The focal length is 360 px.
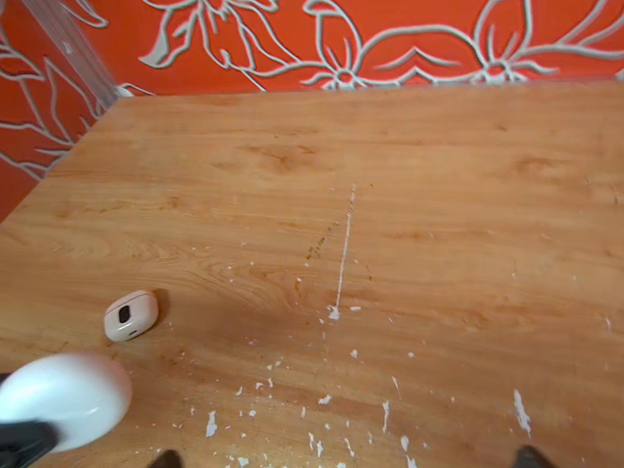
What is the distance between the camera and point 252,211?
1.552 feet

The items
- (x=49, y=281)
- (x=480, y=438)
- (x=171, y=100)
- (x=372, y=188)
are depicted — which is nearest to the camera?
(x=480, y=438)

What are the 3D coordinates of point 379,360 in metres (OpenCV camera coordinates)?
(0.060, 0.105, 0.308)

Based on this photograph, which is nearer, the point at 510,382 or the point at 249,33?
the point at 510,382

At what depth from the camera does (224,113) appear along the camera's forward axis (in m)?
0.64

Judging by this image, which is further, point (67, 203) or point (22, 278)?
point (67, 203)

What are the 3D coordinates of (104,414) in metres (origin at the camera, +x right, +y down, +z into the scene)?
(-0.092, 0.077, 0.169)

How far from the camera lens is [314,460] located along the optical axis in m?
0.28

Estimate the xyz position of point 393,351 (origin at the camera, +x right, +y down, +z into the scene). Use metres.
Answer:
(0.073, 0.098, 0.309)

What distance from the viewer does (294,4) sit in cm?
56.1

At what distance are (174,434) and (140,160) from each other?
43.1 cm

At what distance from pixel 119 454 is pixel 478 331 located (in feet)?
1.08

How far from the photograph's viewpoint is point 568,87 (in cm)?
45.5

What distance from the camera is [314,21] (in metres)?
0.57

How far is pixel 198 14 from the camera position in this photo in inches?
24.82

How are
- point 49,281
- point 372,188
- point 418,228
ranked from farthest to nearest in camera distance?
point 49,281, point 372,188, point 418,228

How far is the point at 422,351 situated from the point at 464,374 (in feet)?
0.12

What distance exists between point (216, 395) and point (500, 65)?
54.3cm

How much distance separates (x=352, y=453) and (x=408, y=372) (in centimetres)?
7.4

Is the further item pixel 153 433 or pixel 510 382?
pixel 153 433

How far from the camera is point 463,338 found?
0.979 feet

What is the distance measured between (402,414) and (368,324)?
0.08 metres

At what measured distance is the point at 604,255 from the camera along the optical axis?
0.31 meters
